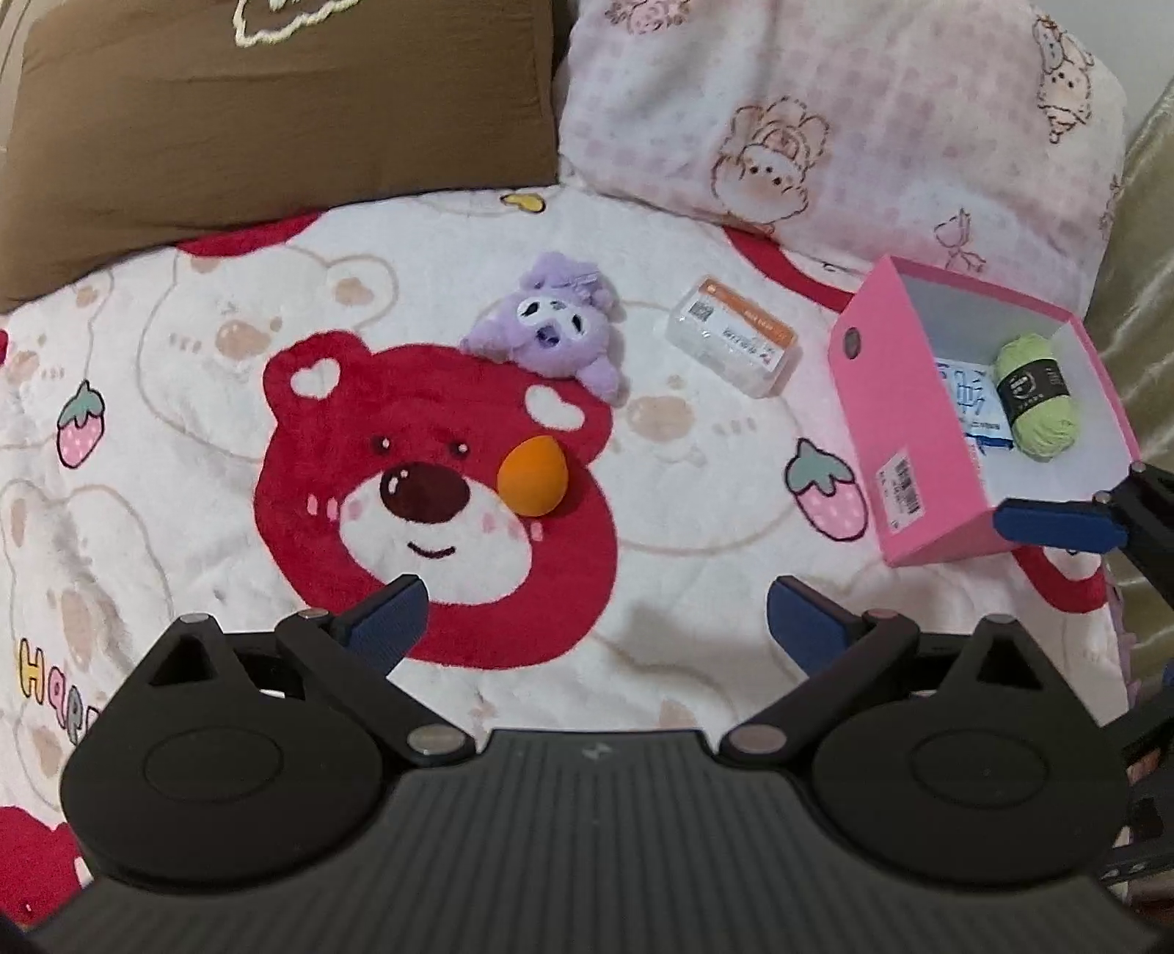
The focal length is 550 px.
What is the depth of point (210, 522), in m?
0.276
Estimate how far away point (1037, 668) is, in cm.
6.2
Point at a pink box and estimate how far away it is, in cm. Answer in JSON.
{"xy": [910, 316], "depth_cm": 31.5}
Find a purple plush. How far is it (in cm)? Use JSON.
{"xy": [552, 326], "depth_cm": 35.3}
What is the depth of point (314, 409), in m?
0.331
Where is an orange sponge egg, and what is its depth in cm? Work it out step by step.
Location: (532, 475)
Opposite edges: (503, 499), (565, 458)
Span in the image = sqrt((565 - 503)^2 + (499 - 458)^2) = 74 px
Physical span: about 4.4 cm
Depth = focal length * physical span / span in the image = 550 * 4.4 / 74 = 32.7 cm
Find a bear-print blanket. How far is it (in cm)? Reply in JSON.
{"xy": [210, 412], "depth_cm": 31.4}
